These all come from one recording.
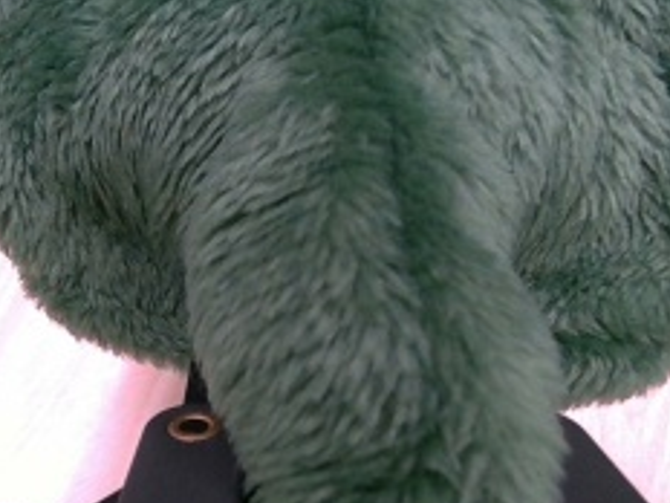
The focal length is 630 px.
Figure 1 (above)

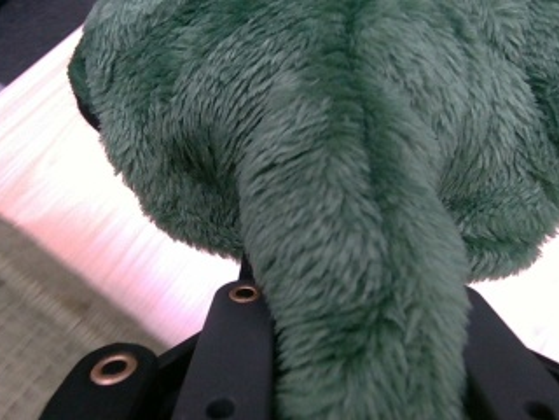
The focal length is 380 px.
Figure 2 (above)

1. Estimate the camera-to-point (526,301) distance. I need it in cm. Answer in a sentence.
Point (526,301) appears at a camera distance of 27.6 cm.
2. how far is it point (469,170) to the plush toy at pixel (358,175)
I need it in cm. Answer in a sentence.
The vector from point (469,170) to the plush toy at pixel (358,175) has a length of 3.2 cm.
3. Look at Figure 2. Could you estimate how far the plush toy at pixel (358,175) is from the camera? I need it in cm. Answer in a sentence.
The depth of the plush toy at pixel (358,175) is 6.6 cm.
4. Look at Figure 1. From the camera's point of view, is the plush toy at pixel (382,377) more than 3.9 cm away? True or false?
true
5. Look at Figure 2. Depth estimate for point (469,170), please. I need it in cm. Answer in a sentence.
Point (469,170) lies at roughly 8.1 cm from the camera.
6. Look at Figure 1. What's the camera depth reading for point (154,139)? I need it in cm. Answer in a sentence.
Point (154,139) appears at a camera distance of 7.5 cm.
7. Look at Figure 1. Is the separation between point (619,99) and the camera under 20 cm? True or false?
true
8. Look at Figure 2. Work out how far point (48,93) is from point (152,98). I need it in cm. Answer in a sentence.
The straight-line distance between point (48,93) and point (152,98) is 38.9 cm.
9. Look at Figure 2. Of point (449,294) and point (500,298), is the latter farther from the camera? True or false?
true
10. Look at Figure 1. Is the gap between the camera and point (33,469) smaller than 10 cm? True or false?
false
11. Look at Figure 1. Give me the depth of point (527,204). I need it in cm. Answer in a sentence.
Along the camera's viewing axis, point (527,204) is 8.1 cm out.
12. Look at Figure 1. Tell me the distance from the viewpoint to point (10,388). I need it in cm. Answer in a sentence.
Point (10,388) sits 20.0 cm from the camera.
